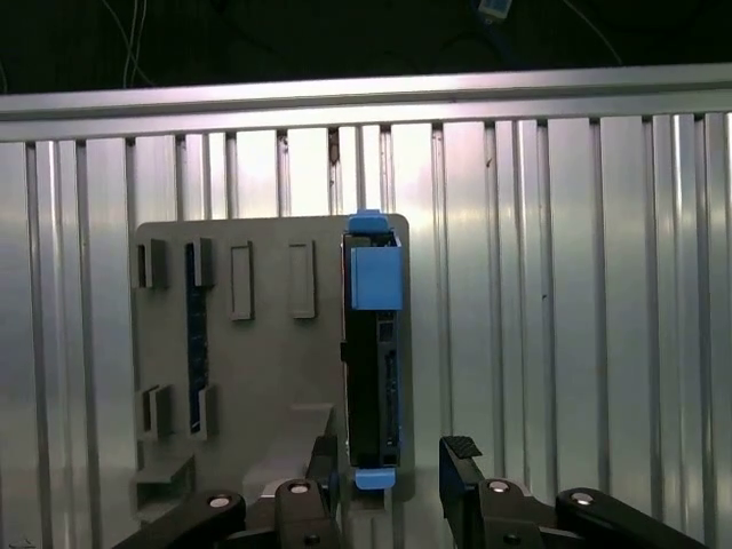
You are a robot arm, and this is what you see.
Let me know the depth of the disk at (372, 355). I'd say 19.3 centimetres.
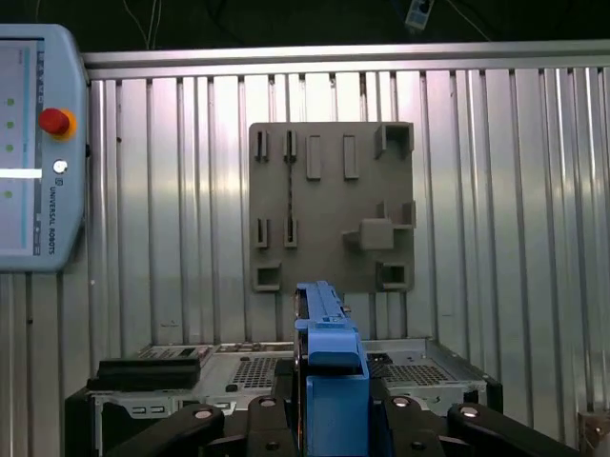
Let me know the depth of the disk at (329, 353). I'd say 12.9 centimetres.
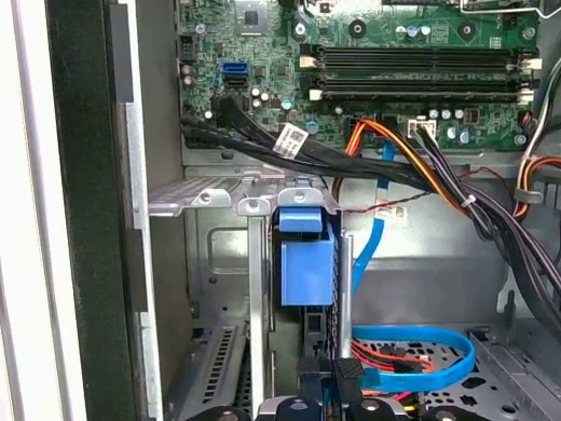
Let me know the depth of pixel (347, 172). I'd say 24.7 centimetres.
